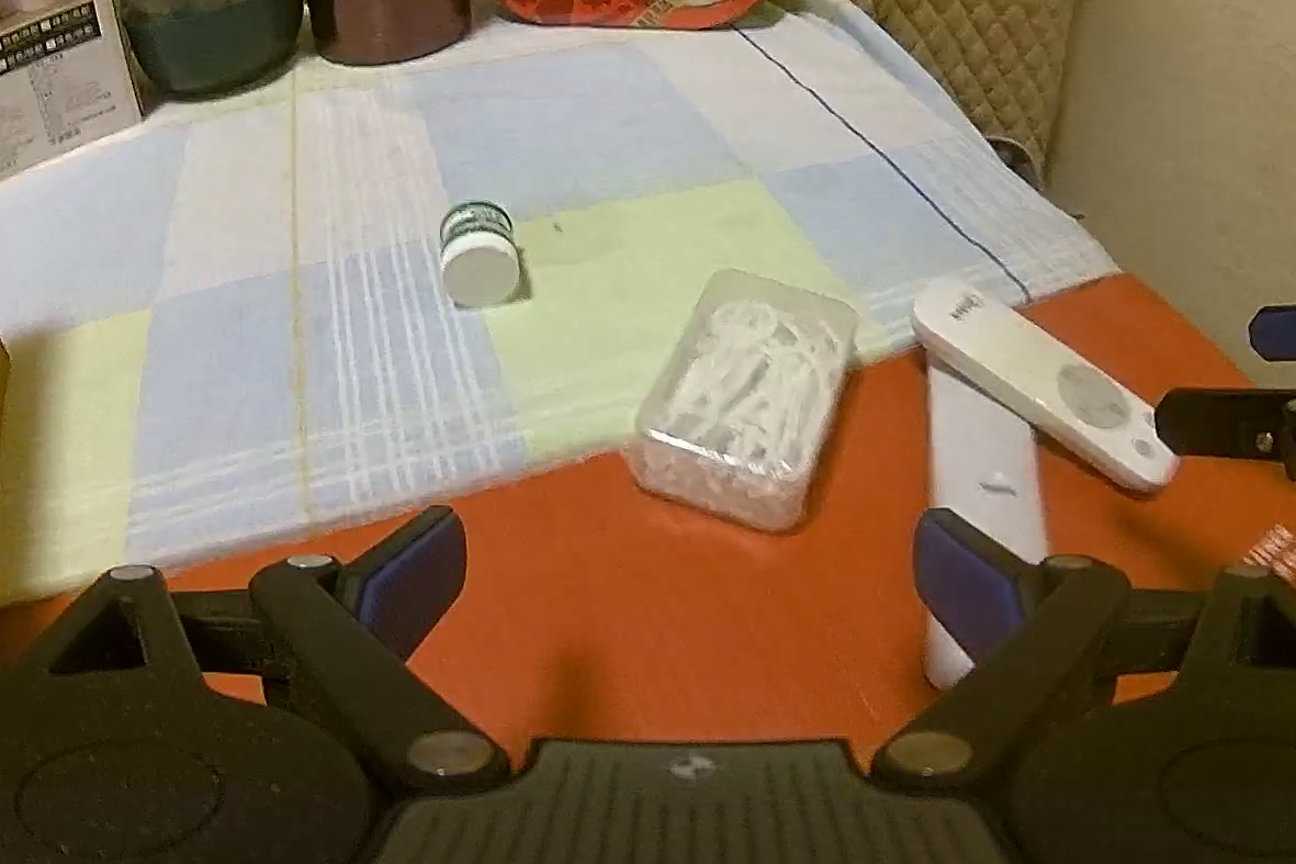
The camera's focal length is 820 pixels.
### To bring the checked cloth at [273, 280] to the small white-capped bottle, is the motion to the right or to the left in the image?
right

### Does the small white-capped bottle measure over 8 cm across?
nope

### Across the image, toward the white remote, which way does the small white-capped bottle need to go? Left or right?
right

